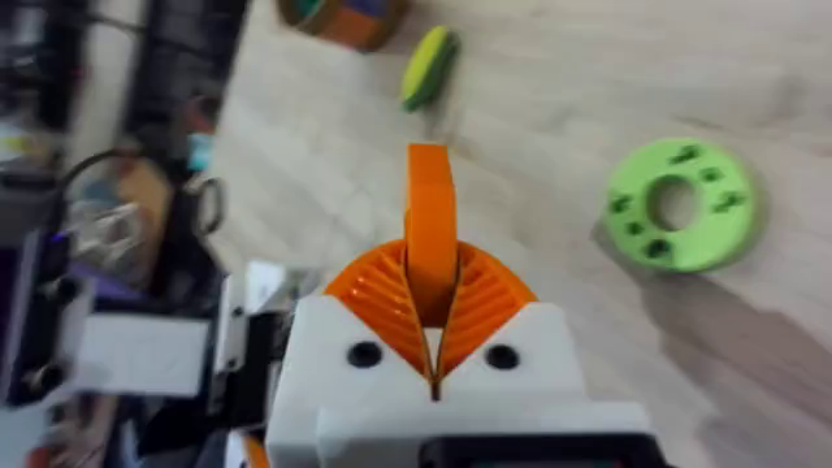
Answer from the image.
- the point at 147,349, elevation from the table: 22.5 cm
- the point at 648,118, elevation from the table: 0.0 cm
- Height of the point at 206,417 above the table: 18.5 cm
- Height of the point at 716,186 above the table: 2.1 cm
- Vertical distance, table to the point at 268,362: 15.7 cm
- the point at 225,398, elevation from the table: 17.6 cm
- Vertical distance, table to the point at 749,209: 2.1 cm
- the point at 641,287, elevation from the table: 0.0 cm
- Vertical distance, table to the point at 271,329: 15.8 cm
